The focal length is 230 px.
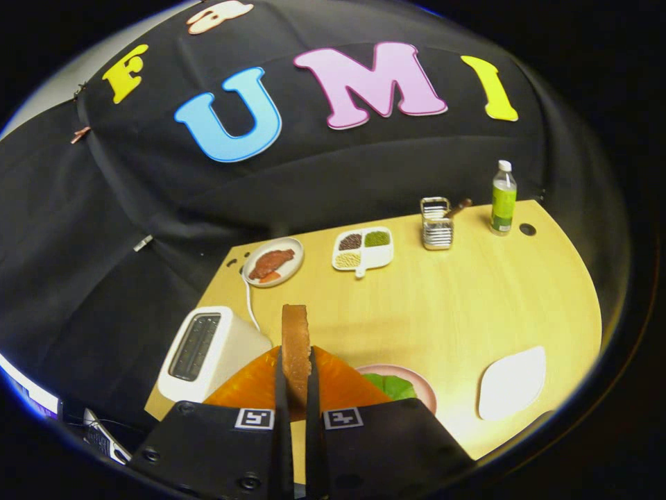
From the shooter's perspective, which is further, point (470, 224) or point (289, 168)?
point (289, 168)

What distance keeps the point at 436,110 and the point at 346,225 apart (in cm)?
51.1

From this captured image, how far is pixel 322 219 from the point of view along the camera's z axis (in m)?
0.745

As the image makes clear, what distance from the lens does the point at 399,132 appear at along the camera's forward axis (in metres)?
0.513

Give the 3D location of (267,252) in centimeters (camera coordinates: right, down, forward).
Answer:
(-20.7, 0.8, 69.9)

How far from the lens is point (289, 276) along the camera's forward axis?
1.944 feet

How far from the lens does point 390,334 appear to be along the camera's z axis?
0.382m

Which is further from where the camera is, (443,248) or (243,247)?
(243,247)

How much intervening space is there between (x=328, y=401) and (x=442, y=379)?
1.027 feet

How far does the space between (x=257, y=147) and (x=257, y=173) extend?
9.7 centimetres

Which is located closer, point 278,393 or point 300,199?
point 278,393

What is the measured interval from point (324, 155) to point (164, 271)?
87.8 cm

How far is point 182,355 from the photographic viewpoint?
266 millimetres

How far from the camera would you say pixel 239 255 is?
77.5cm

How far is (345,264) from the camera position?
0.554 metres

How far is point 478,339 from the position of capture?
31.0 cm

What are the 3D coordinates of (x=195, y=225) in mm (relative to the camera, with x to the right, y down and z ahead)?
(-557, -123, 803)
